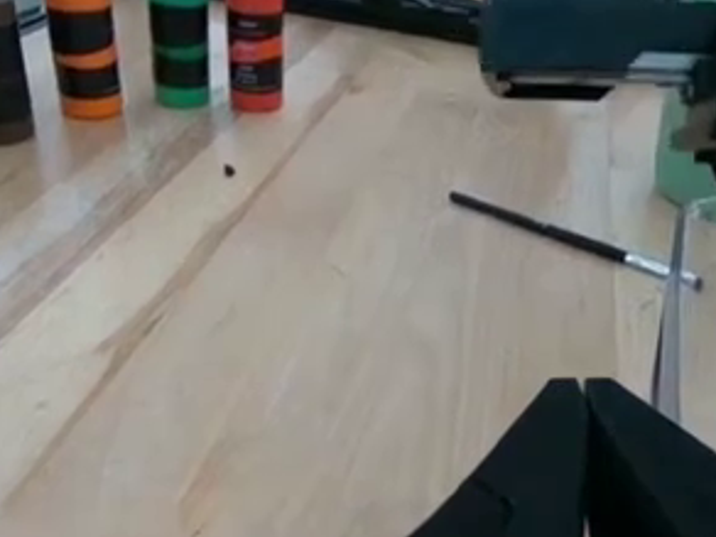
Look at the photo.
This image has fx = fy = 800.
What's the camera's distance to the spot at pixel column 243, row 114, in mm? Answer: 526
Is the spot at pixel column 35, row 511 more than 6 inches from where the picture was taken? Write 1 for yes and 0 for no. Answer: 1
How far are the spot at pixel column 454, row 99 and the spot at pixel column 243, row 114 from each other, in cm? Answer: 15.3
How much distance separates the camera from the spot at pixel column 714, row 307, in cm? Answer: 37.2
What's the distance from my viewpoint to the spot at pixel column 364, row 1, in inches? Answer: 27.5
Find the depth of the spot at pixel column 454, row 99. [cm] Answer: 58.0
